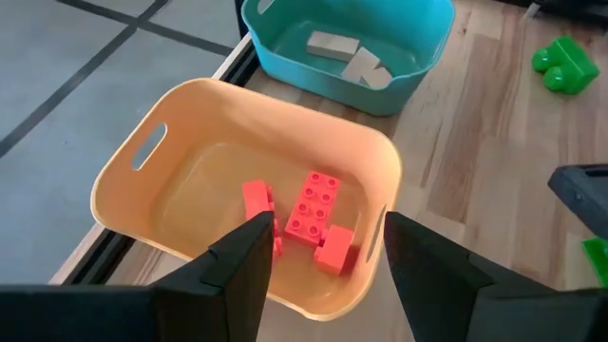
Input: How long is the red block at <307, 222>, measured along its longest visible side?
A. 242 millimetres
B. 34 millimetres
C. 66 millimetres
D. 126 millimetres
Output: C
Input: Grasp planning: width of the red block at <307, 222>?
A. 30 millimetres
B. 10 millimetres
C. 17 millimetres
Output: A
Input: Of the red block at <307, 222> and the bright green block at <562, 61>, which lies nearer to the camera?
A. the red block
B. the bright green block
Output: A
